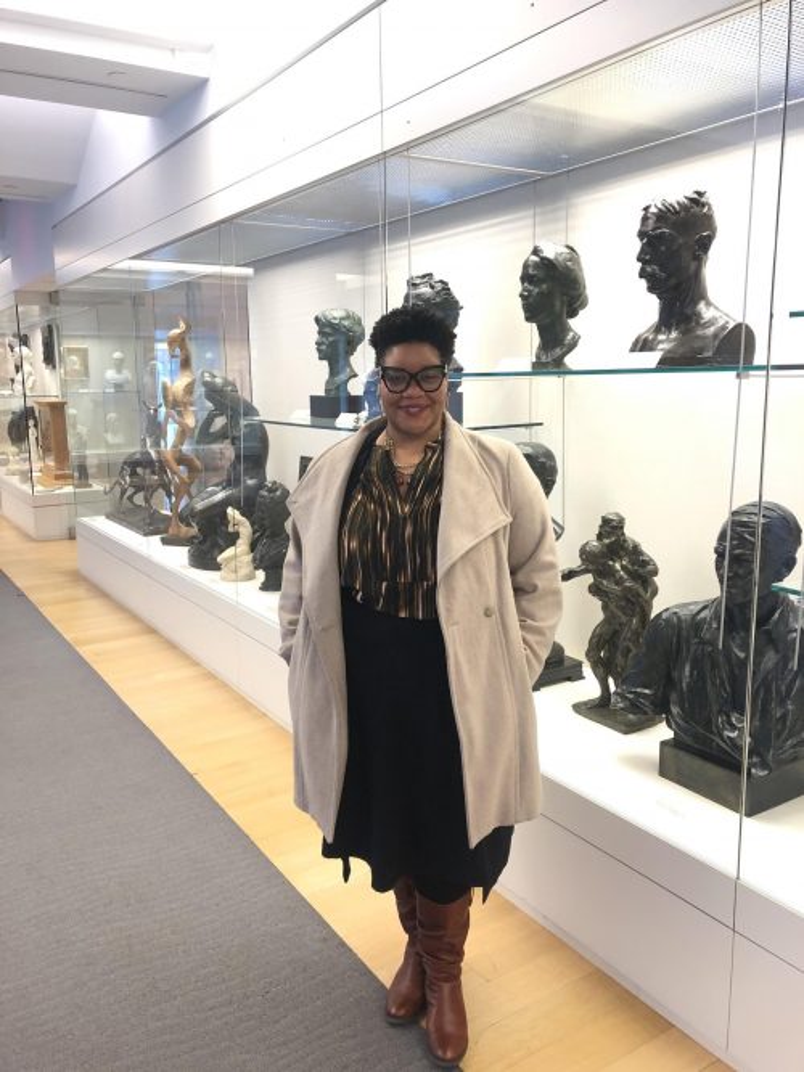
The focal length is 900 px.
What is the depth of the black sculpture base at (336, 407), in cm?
369.8
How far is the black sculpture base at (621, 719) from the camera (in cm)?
259.4
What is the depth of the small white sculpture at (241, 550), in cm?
447.3
